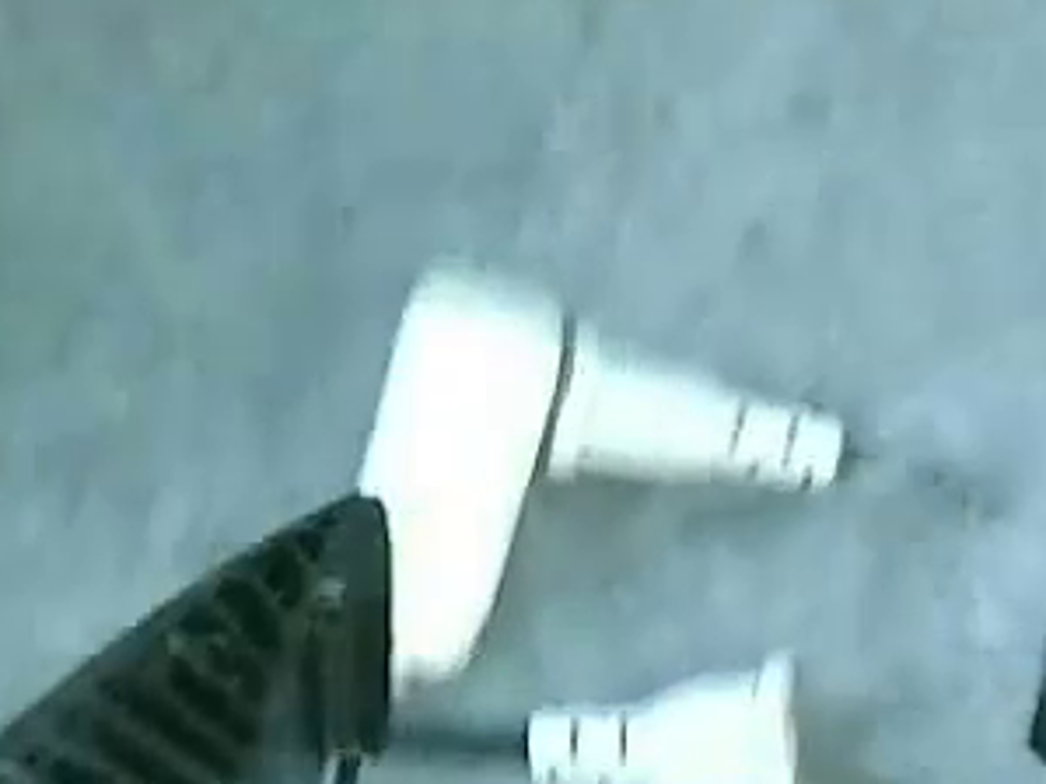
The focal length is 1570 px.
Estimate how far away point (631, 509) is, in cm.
23.0
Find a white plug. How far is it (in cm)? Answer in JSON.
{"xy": [701, 750], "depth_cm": 22.6}
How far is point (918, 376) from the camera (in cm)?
22.0
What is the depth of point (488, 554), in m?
0.224
